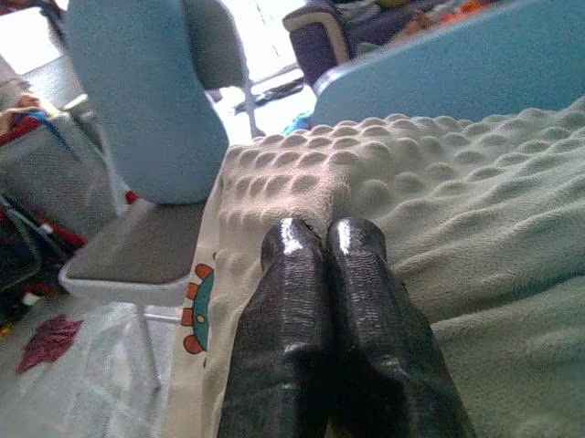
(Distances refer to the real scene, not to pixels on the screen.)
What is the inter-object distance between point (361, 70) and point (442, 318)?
0.255 m

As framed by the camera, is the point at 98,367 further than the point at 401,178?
Yes

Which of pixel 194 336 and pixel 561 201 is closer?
pixel 561 201

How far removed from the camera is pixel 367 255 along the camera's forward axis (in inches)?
2.95

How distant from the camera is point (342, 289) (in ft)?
0.226

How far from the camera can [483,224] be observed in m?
0.104

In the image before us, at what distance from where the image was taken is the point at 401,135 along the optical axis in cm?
16.8

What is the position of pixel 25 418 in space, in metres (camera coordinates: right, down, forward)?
(-0.734, 0.534, 1.006)

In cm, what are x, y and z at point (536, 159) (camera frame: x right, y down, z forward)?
(8.8, -2.3, 13.7)

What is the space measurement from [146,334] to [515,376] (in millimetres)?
967

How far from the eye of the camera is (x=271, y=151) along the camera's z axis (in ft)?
0.548

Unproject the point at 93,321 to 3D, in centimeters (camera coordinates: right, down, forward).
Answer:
(-68.6, 34.1, 125.2)

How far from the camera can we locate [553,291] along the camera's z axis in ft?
0.274

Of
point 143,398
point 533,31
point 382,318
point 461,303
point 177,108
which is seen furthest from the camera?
point 143,398

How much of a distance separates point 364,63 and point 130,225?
2.097 feet

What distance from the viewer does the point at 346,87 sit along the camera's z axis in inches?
12.03

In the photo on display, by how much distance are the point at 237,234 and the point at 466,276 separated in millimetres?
74

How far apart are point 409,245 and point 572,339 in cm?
4.4

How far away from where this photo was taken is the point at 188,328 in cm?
15.9

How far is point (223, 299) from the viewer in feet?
0.383

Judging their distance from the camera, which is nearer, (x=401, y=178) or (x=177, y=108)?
(x=401, y=178)

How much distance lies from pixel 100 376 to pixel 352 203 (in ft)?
3.837

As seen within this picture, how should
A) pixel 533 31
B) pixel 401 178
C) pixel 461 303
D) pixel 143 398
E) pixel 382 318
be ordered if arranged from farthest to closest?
pixel 143 398 > pixel 533 31 > pixel 401 178 > pixel 461 303 > pixel 382 318
